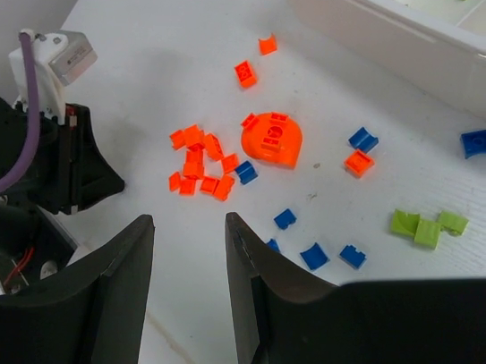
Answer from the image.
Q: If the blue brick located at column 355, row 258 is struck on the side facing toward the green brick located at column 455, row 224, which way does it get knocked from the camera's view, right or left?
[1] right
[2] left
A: [2] left
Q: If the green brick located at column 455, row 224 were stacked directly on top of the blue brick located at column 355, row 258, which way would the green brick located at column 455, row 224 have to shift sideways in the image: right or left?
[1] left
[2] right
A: [1] left
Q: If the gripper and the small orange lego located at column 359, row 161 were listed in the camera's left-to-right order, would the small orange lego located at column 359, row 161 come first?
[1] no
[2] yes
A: [1] no
